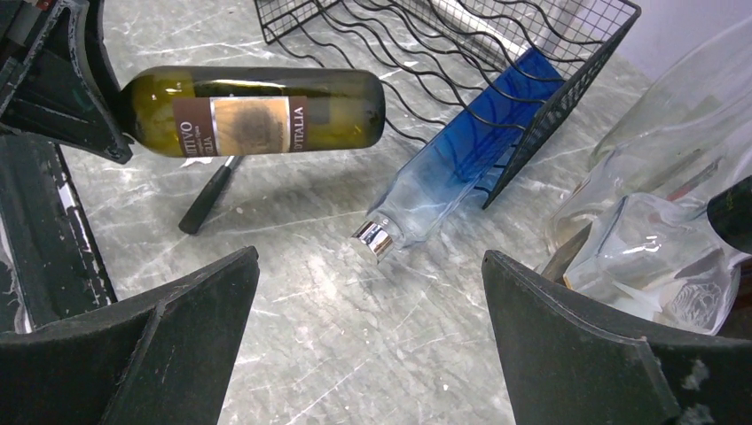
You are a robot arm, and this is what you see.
Toward the blue bottle located at <437, 177>: must the brown label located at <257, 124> shift left or right in the frame?
right

Which direction should the gripper move sideways to give the wine bottle located at <199, 111> a wide berth?
right

If the gripper were moved 7 centimeters forward, would its fingertips stop short of the wine bottle located at <199, 111>?
Yes

is the wine bottle located at <199, 111> down or up from the blue bottle located at <437, 177> in the frame
up

